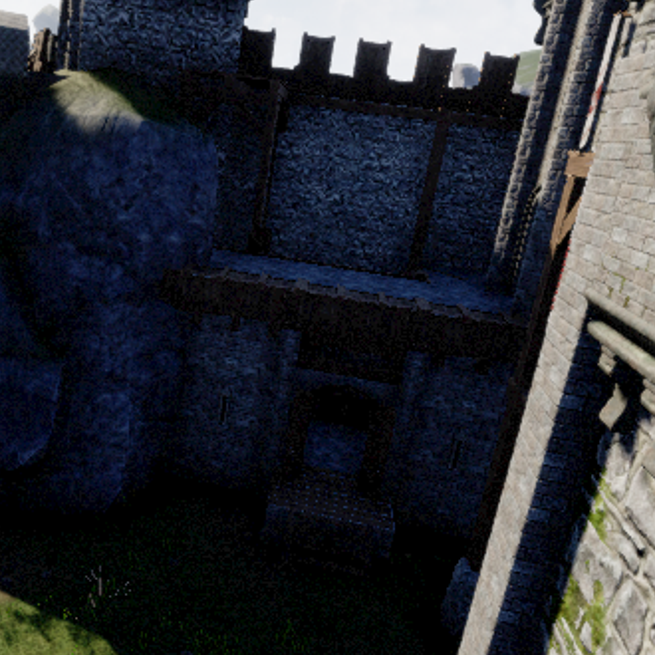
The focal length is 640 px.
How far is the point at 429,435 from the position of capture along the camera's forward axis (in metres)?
16.9

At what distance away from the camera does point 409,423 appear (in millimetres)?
16680

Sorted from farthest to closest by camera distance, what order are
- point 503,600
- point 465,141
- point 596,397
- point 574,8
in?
point 465,141, point 574,8, point 503,600, point 596,397

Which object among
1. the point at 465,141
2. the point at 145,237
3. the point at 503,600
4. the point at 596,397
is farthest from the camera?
the point at 465,141

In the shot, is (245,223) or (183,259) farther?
(245,223)

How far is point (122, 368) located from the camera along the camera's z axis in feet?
50.5

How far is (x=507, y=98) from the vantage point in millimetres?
22028

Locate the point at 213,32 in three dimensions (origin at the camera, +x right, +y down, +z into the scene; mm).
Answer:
(-3597, -9149, 18894)

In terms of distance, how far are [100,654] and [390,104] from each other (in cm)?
1845

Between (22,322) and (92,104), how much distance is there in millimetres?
6237

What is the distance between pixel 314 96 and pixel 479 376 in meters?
10.8

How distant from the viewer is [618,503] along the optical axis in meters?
7.39

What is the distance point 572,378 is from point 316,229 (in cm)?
1539

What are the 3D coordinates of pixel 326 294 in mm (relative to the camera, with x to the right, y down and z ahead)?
(-149, -850, 15866)

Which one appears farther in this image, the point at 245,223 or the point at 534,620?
the point at 245,223

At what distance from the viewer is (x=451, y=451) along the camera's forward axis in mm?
16957

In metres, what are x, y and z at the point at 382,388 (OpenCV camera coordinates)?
(1.21, 1.47, 16.54)

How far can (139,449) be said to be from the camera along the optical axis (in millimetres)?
15929

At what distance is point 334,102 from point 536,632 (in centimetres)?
1682

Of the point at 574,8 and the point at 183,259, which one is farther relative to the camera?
the point at 574,8

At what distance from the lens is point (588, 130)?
14859mm

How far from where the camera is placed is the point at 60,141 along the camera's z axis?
15.7 metres

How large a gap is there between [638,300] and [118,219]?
1233cm
